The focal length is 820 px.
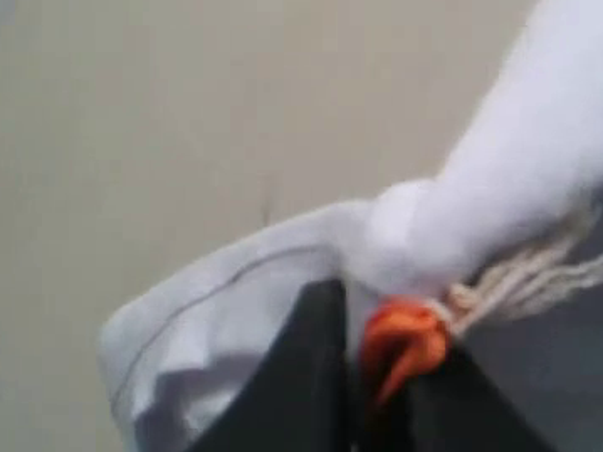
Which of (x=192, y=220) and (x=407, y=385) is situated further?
(x=192, y=220)

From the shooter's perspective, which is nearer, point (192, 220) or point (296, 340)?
point (296, 340)

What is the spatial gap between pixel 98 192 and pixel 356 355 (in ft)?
1.713

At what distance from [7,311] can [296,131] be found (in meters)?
0.252

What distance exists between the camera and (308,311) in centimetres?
10.6

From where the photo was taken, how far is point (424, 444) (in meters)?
0.079

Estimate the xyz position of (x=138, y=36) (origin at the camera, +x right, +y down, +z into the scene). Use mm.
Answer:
(-122, -141, 615)

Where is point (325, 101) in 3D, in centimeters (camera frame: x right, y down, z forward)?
(1.5, -7.8, 51.6)

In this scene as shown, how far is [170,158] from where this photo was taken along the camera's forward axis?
1.877 feet

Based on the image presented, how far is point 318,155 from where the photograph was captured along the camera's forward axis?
51.0cm

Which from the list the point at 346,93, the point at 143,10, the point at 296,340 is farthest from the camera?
the point at 143,10

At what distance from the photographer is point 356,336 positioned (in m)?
0.101

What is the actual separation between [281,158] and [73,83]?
0.209 metres

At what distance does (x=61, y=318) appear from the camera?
589 mm

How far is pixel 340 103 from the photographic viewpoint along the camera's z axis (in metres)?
0.510

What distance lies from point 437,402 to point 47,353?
53.9cm

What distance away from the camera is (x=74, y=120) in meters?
0.628

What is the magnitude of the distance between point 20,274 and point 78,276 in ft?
0.180

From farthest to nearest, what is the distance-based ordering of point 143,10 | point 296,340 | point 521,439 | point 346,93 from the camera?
point 143,10, point 346,93, point 296,340, point 521,439

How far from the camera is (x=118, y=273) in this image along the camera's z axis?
0.572 meters

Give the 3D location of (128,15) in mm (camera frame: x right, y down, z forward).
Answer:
(-131, -159, 625)

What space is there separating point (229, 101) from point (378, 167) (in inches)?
5.02

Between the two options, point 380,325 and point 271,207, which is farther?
point 271,207
